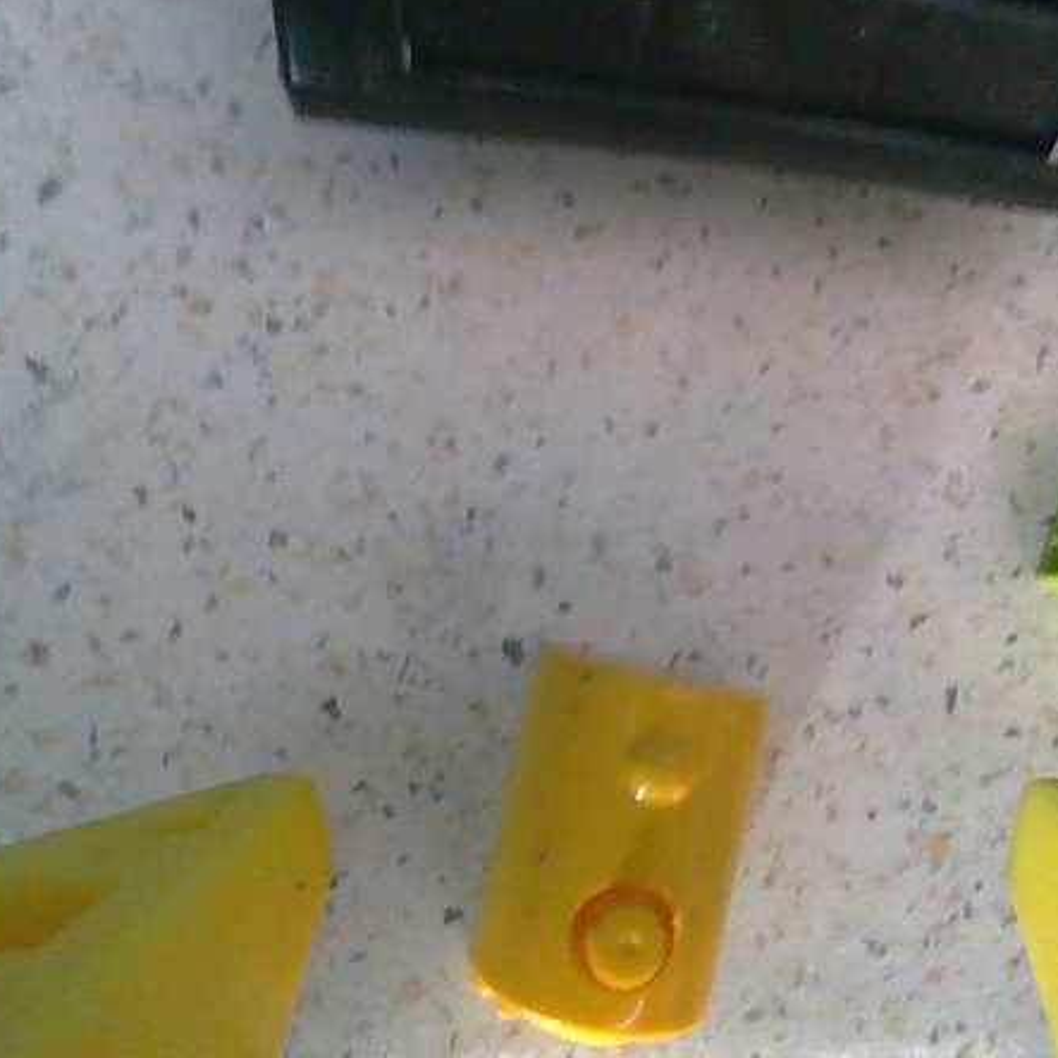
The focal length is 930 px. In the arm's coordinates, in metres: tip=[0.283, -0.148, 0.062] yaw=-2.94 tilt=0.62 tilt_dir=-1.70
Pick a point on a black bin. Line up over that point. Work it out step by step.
Black bin: pixel (677, 56)
Where the gripper would land: (624, 775)
Error right in the picture ≈ 0.004 m
Error up in the picture ≈ 0.090 m
Picture right, in the arm's axes = (cos(yaw), sin(yaw)) = (cos(-2.94), sin(-2.94)) = (-0.980, -0.200)
Picture up, in the arm's axes = (-sin(yaw), cos(yaw)) = (0.200, -0.980)
Move = error right * picture right + error up * picture up = 0.004 * (-0.980, -0.200) + 0.090 * (0.200, -0.980) = (0.014, -0.089) m
Target = tip + move = (0.283, -0.148) + (0.014, -0.089) = (0.297, -0.237) m
Distance to move = sqrt(0.014^2 + (-0.089)^2) = 0.090 m
Lined up before moving (within 0.02 m)? 0.090 >= 0.02, so no
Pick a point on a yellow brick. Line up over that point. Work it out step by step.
Yellow brick: pixel (622, 880)
Where the gripper would land: (624, 775)
Error right in the picture ≈ -0.001 m
Error up in the picture ≈ -0.013 m
Picture right, in the arm's axes = (cos(yaw), sin(yaw)) = (cos(-2.94), sin(-2.94)) = (-0.980, -0.200)
Picture up, in the arm's axes = (-sin(yaw), cos(yaw)) = (0.200, -0.980)
Move = error right * picture right + error up * picture up = -0.001 * (-0.980, -0.200) + (-0.013) * (0.200, -0.980) = (-0.002, 0.013) m
Target = tip + move = (0.283, -0.148) + (-0.002, 0.013) = (0.281, -0.135) m
Distance to move = sqrt((-0.002)^2 + 0.013^2) = 0.013 m
Lined up before moving (within 0.02 m)? 0.013 < 0.02, so yes
